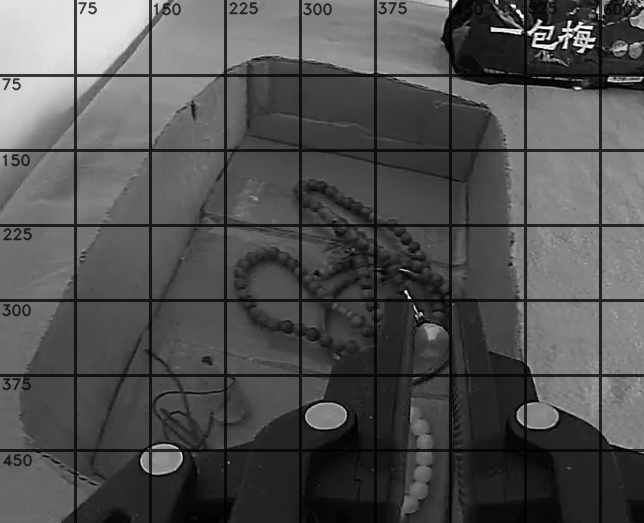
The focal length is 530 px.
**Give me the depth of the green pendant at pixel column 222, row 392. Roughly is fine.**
about 23 cm

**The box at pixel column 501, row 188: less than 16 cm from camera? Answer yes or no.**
no

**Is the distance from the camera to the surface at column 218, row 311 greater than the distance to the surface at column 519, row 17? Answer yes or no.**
no

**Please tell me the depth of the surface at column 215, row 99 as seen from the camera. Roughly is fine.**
about 30 cm

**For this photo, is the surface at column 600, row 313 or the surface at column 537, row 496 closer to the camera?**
the surface at column 537, row 496

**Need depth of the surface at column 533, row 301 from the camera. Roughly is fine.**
about 28 cm

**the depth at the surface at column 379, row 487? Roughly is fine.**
about 7 cm

